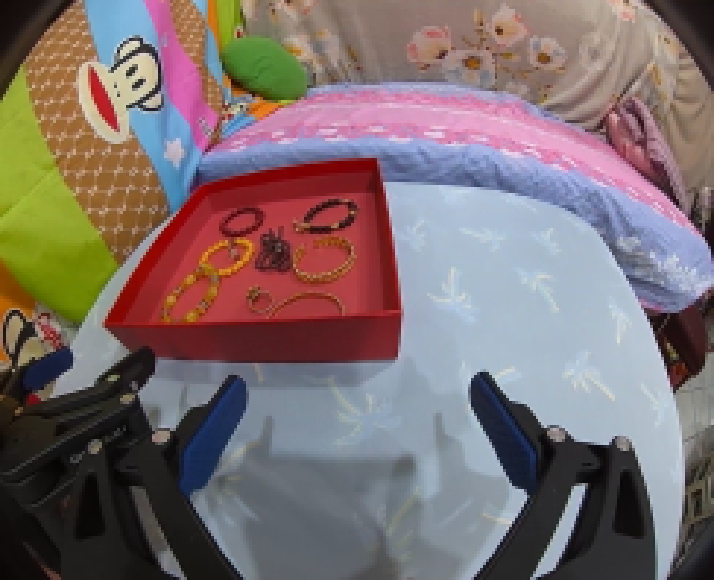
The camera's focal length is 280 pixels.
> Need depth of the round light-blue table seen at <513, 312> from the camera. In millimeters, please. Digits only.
197
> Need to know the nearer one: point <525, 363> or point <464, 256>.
point <525, 363>
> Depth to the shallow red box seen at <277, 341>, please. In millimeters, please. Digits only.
163
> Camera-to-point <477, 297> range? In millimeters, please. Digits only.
211
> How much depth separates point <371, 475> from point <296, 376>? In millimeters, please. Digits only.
45
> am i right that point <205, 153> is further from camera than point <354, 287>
yes
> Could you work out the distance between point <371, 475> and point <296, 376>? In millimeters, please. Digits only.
82
